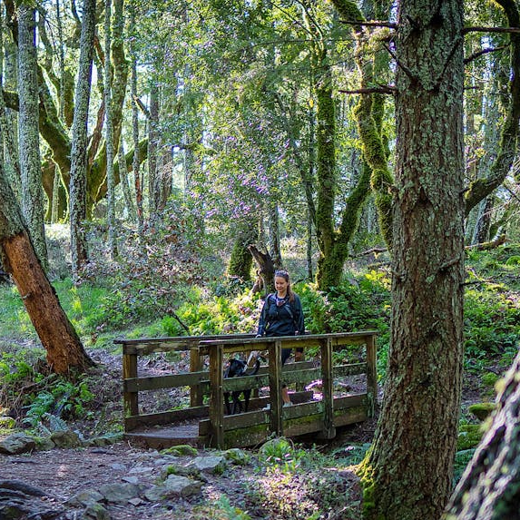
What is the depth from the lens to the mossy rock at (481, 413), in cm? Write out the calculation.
Opposite edges: (468, 408), (494, 408)
Real size across the line of sight ≈ 36.1 cm
Size in pixels = 494 − 468 = 26 px
Focal length ≈ 680 px
Depth = focal length × real size / size in pixels = 680 × 36.1 / 26 = 944.2 cm
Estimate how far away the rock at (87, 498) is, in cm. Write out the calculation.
Opposite edges: (66, 503), (102, 494)
Real size across the line of sight ≈ 30.8 cm
Size in pixels = √((102 − 66)² + (503 − 494)²) = 37 px
Depth = focal length × real size / size in pixels = 680 × 30.8 / 37 = 566.1 cm
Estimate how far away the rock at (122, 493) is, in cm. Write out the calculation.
Opposite edges: (97, 491), (142, 491)
Real size across the line of sight ≈ 39.8 cm
Size in pixels = 142 − 97 = 45 px
Depth = focal length × real size / size in pixels = 680 × 39.8 / 45 = 601.4 cm
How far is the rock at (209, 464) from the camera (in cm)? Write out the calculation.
Opposite edges: (191, 463), (226, 463)
Real size across the line of sight ≈ 35.5 cm
Size in pixels = 226 − 191 = 35 px
Depth = focal length × real size / size in pixels = 680 × 35.5 / 35 = 689.7 cm
